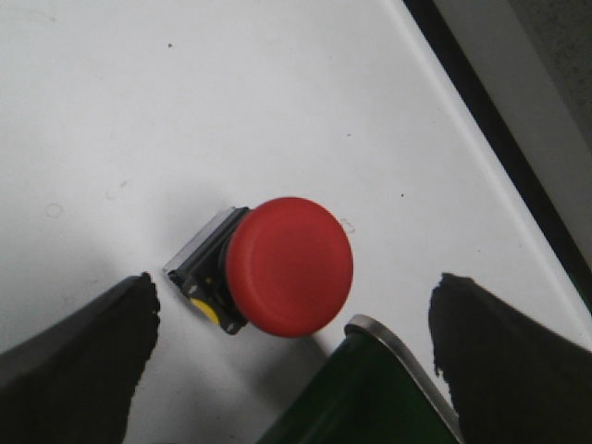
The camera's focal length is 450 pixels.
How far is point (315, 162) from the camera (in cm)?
22.2
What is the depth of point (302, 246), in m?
0.13
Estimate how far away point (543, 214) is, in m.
0.29
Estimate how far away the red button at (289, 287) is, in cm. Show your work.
Physical size ≈ 3.8 cm
Endpoints: (289, 198), (289, 336)
Apparent size = 336 - 198 = 138 px
Depth = focal length × physical size / apparent size = 450 × 3.8 / 138 = 12.4 cm
